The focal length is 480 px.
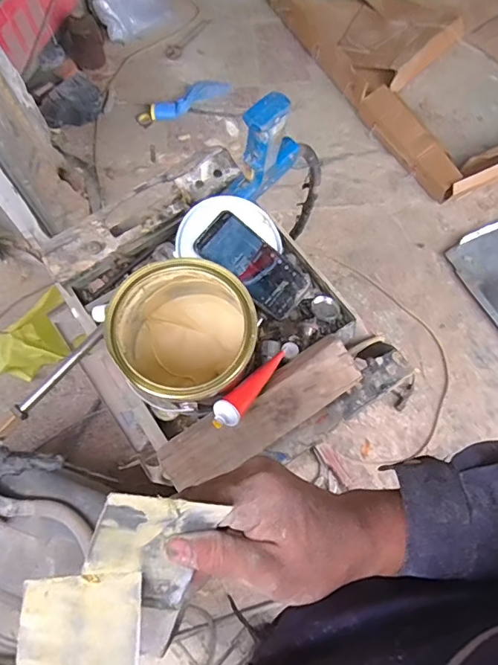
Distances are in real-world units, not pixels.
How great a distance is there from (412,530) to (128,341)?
387 mm

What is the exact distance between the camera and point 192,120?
76.52 inches

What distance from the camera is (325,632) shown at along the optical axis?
1.092 ft

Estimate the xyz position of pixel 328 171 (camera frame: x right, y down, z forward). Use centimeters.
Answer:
(30.4, -61.9, 182.7)

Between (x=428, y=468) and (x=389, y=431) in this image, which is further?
(x=389, y=431)

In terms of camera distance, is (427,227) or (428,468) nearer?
(428,468)

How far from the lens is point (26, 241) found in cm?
168.9

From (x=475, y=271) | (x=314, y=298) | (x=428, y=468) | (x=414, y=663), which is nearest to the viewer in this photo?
(x=414, y=663)

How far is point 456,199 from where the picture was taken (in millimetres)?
1739

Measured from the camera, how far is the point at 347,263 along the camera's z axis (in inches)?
66.44

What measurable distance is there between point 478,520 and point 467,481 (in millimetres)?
26

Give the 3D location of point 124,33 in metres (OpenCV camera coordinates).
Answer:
(-0.545, -1.307, 2.082)

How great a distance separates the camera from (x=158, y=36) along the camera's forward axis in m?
2.121

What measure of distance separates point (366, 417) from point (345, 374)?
0.946m

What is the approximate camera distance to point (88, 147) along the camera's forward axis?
1.930 meters

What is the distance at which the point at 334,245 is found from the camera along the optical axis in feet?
5.609

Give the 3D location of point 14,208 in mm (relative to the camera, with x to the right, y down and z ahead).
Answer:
(-755, -399, 1531)

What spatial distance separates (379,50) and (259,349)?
1.923 m

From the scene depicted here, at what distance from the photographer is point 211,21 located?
7.338 feet

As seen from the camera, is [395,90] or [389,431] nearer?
[389,431]

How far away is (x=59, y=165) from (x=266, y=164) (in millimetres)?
1387

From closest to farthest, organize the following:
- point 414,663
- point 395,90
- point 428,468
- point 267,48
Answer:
point 414,663 → point 428,468 → point 395,90 → point 267,48

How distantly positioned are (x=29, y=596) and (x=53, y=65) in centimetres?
234.9
